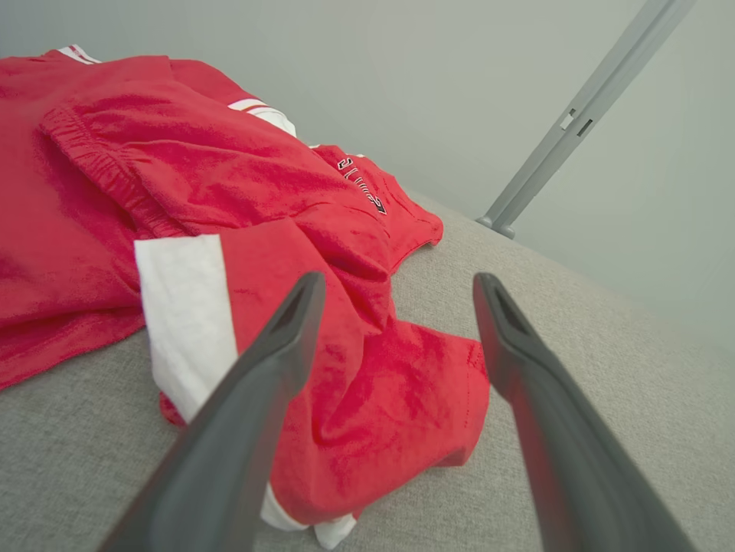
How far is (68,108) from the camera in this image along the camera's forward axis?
0.199m

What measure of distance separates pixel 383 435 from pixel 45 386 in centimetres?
14.0

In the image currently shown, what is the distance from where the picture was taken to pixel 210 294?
0.142 metres

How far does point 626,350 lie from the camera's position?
1.175ft

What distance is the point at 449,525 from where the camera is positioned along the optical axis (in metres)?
0.179

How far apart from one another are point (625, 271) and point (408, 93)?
666 mm

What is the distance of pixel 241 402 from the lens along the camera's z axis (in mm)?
69

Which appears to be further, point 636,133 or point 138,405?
point 636,133

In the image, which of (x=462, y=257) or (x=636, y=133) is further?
(x=636, y=133)

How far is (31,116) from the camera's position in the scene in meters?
0.204

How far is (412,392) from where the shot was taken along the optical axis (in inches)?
7.51

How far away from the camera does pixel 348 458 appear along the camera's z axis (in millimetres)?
150

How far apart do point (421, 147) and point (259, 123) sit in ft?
1.627

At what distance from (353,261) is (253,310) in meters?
0.059

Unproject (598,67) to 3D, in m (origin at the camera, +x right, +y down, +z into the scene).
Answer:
(0.392, -0.354, 0.589)

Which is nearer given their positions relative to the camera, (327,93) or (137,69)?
(137,69)

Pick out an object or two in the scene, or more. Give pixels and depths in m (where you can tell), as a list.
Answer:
- garment (11,192): 0.160 m
- white band (184,307)

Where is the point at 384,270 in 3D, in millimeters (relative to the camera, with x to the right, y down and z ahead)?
(9, -3, 187)
